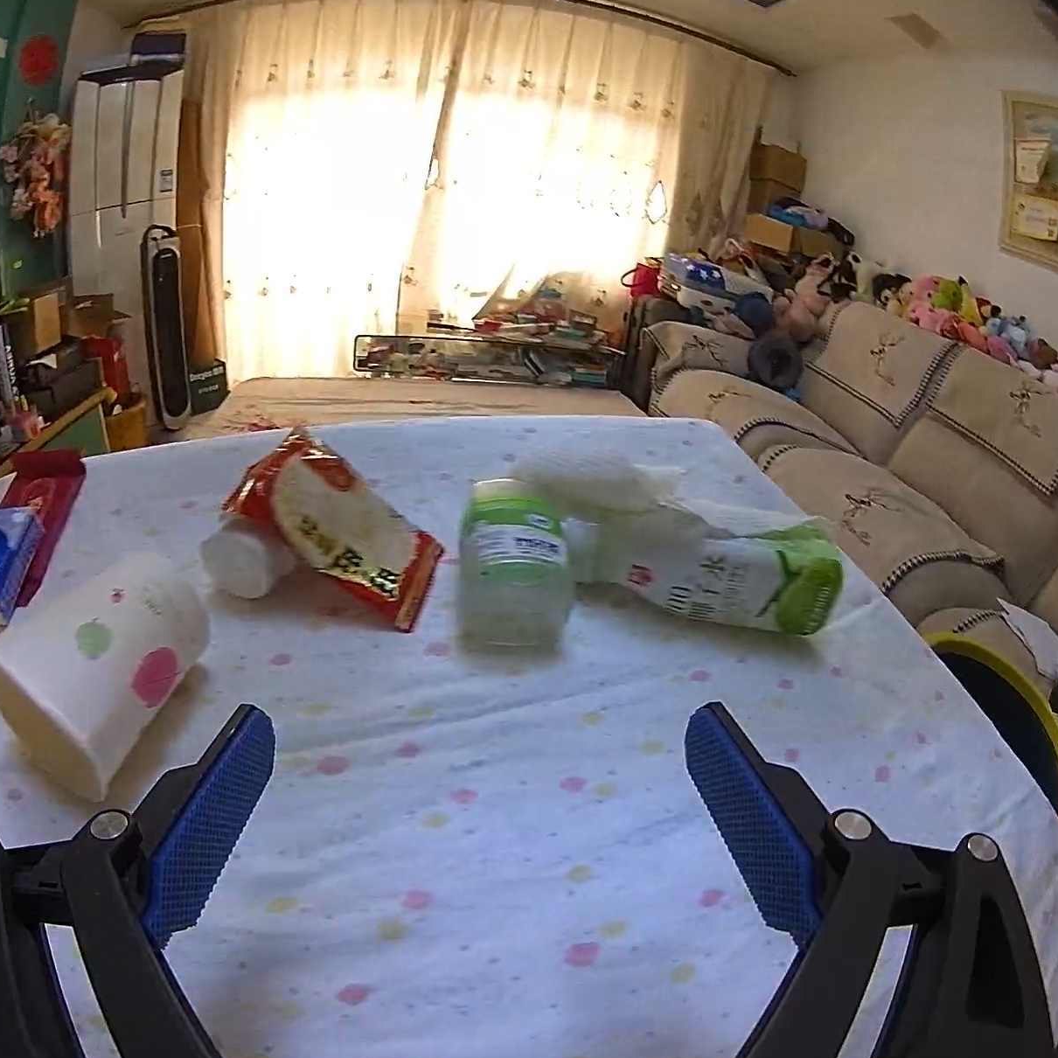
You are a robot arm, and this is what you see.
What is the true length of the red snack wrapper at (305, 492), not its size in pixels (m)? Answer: 0.105
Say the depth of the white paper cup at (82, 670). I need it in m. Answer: 0.135
